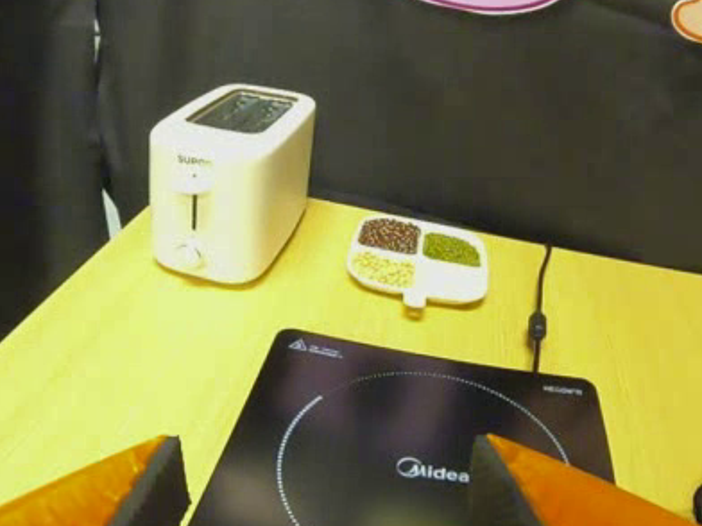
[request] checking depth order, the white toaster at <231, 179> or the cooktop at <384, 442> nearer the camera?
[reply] the cooktop
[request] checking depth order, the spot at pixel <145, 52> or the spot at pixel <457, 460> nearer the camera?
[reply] the spot at pixel <457, 460>
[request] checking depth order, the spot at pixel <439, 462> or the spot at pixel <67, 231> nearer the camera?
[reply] the spot at pixel <439, 462>
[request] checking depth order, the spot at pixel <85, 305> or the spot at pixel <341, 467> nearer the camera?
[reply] the spot at pixel <341, 467>
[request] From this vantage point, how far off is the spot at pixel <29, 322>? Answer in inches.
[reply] ~18.4 in
